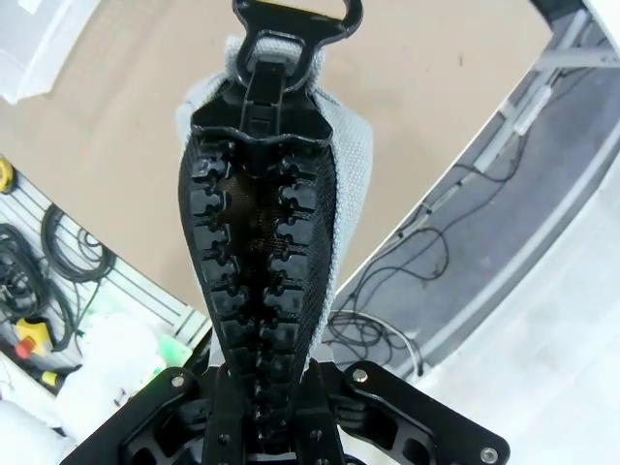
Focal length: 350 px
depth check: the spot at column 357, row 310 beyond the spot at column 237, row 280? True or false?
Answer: True
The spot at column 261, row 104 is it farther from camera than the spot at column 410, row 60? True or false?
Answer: False
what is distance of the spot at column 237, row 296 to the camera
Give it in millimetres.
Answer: 84 millimeters
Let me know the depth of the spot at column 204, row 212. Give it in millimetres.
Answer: 83 millimeters
